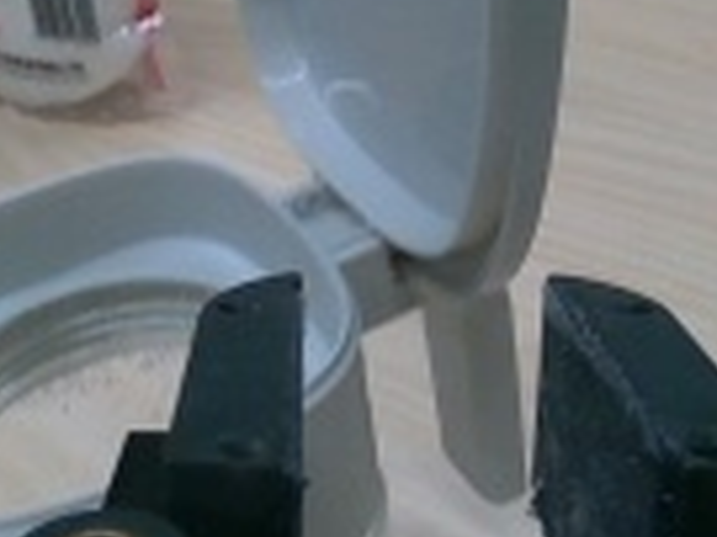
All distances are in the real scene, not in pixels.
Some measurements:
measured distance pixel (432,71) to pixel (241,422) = 9.4 cm.
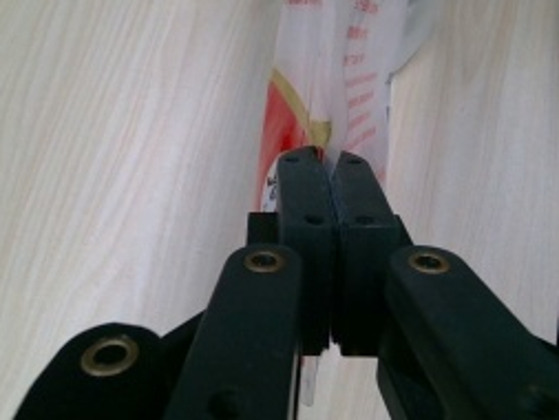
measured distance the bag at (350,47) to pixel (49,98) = 27.9 cm.
